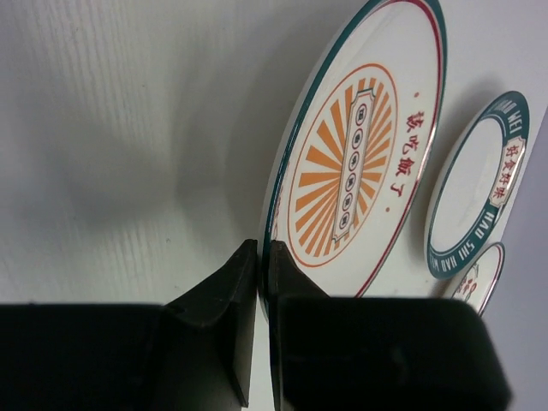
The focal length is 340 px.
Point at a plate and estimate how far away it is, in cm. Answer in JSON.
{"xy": [480, 171], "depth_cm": 35.8}
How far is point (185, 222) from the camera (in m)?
0.162
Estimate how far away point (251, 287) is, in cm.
11.9
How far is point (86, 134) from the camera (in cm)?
12.4
